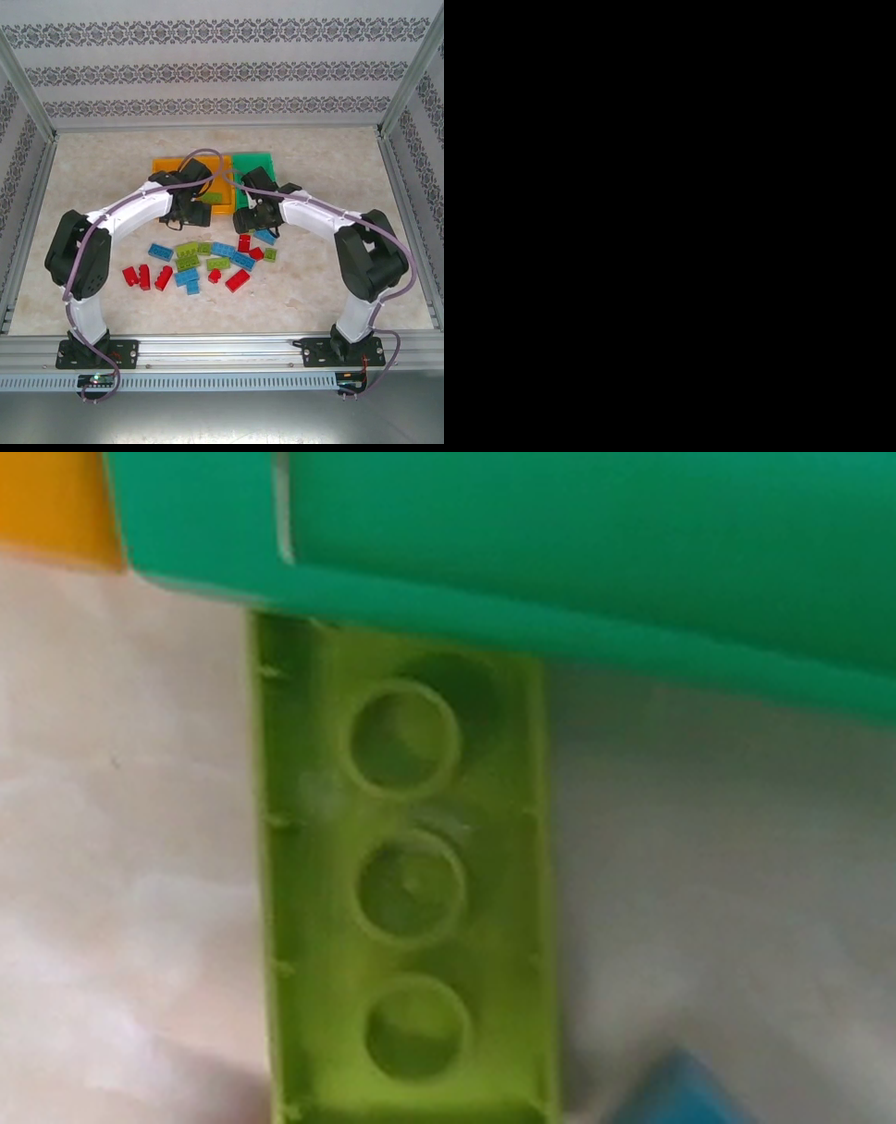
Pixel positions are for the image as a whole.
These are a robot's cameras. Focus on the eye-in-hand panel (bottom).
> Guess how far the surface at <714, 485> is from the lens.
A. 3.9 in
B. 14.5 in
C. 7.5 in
A
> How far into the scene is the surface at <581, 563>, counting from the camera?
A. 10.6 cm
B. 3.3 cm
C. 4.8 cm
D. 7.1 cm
A
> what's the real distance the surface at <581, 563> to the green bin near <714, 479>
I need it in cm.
1.3 cm.
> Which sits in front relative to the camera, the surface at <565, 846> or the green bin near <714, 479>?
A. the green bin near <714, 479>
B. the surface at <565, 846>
A
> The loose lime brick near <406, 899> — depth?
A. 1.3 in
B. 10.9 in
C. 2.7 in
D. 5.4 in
D
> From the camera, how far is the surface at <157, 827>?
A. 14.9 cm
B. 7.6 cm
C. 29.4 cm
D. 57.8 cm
A
